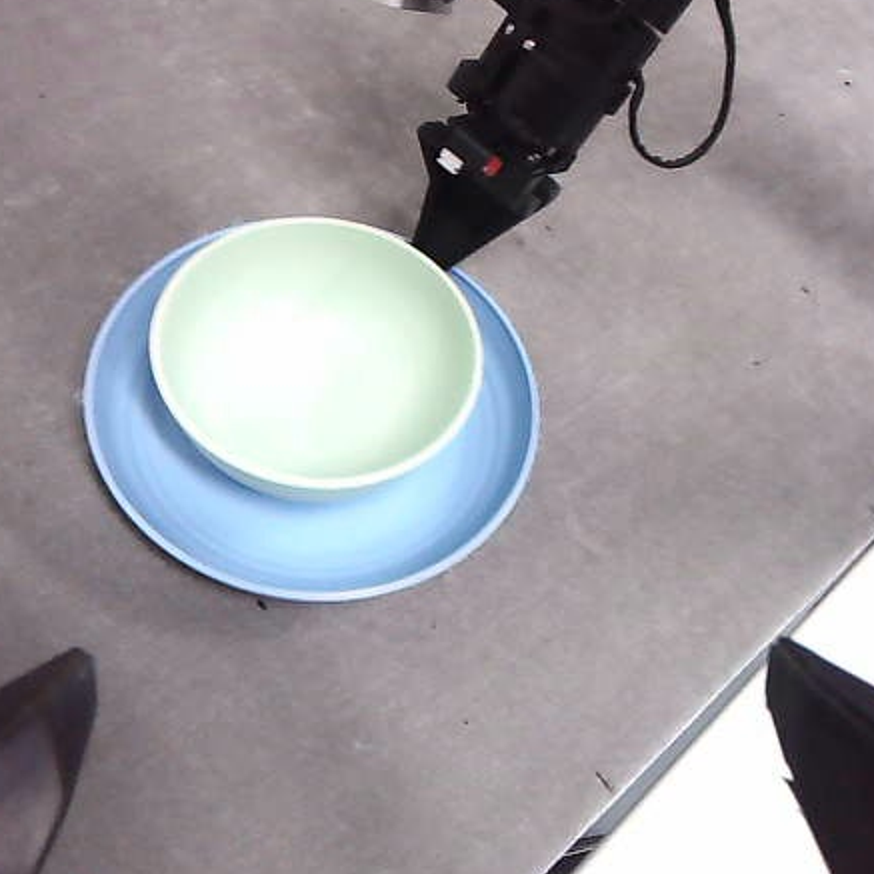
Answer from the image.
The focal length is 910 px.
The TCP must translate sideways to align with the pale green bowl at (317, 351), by 0.059 m to the left.
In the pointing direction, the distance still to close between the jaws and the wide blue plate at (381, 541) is 0.259 m.
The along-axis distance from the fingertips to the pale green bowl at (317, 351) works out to 0.331 m.
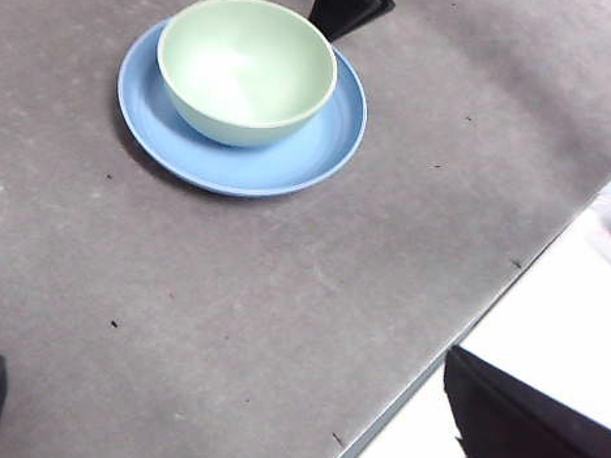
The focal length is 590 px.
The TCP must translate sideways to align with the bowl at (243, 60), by 0.013 m to the right.
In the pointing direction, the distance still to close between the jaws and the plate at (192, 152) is 0.356 m.
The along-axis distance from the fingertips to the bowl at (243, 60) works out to 0.448 m.
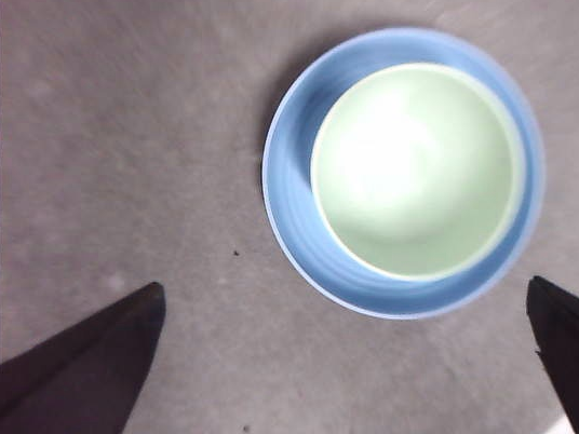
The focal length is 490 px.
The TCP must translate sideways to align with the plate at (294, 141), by 0.038 m to the left.
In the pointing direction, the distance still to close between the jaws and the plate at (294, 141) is 0.220 m.
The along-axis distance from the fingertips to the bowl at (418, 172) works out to 0.237 m.
